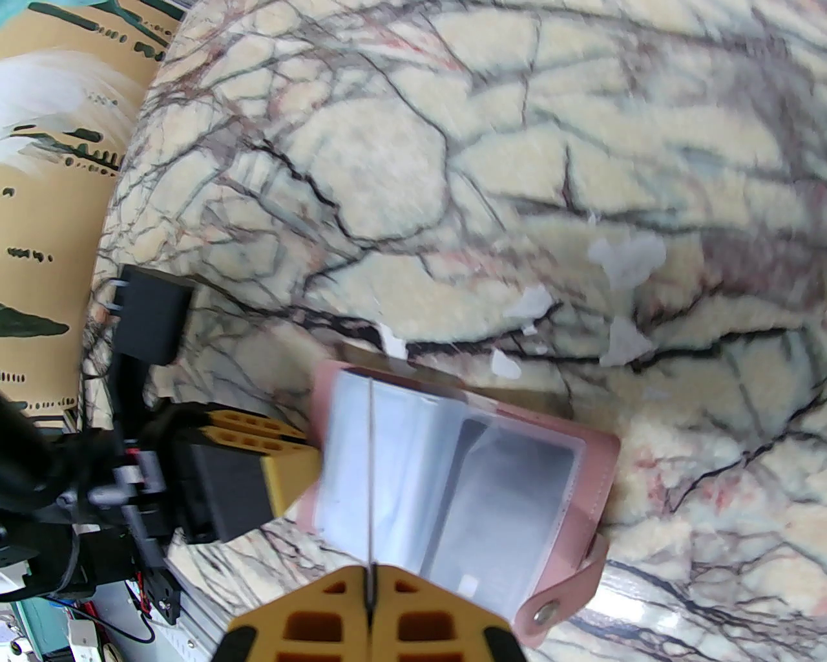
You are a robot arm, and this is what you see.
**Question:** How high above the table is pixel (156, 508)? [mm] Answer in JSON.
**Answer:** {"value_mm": 99}

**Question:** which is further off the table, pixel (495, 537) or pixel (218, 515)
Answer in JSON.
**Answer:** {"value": "pixel (218, 515)"}

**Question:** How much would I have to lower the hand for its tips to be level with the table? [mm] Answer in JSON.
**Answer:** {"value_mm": 110}

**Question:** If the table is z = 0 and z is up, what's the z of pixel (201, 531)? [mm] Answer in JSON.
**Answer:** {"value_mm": 67}

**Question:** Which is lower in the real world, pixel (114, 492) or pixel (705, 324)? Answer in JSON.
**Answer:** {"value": "pixel (705, 324)"}

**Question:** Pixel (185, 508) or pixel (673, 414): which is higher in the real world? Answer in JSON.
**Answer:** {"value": "pixel (185, 508)"}

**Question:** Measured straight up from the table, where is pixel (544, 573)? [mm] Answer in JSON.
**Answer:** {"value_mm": 22}

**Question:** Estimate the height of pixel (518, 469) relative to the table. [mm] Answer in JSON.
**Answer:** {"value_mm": 17}

